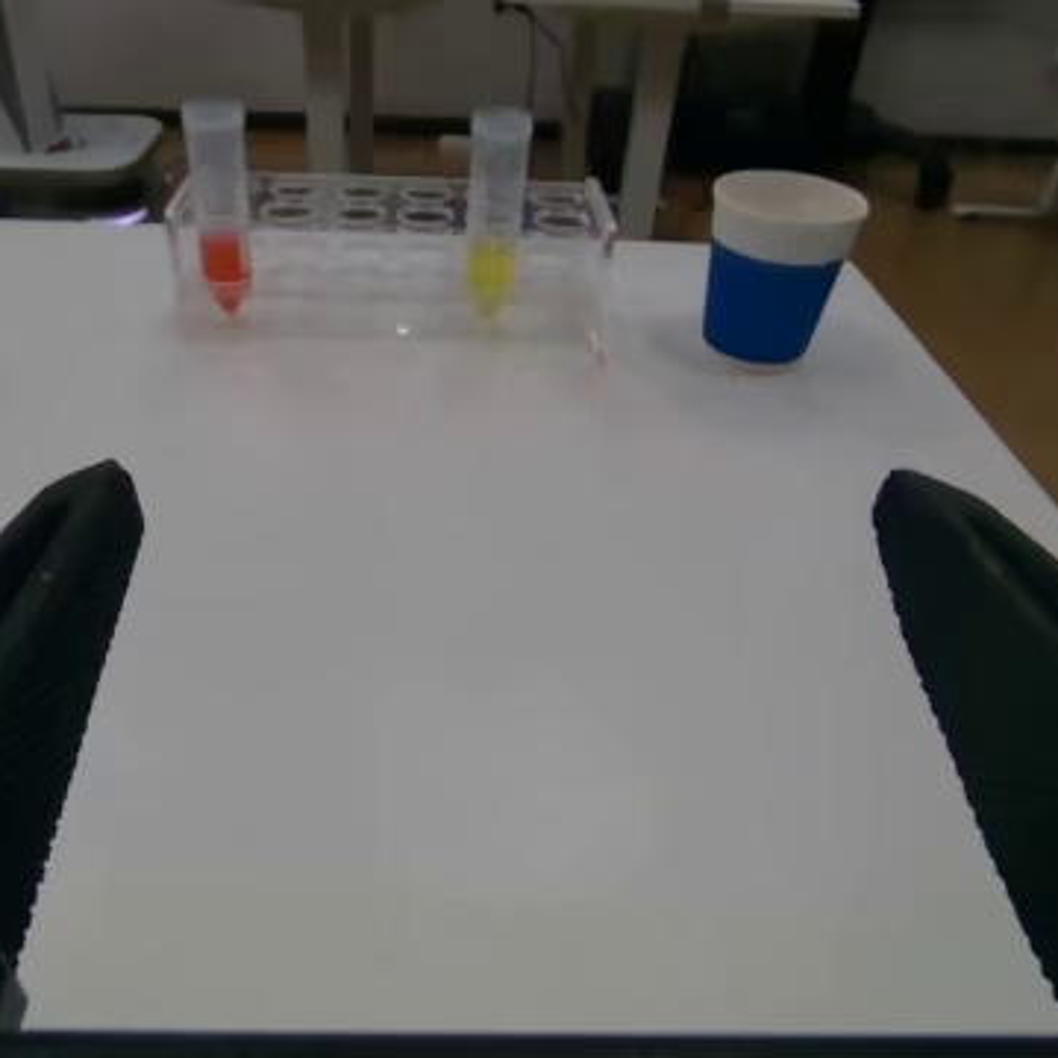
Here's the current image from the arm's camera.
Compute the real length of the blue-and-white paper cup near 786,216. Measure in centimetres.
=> 10.6 cm.
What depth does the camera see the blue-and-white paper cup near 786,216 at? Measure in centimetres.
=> 51.3 cm.
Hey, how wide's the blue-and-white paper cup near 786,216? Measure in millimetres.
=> 62 mm.
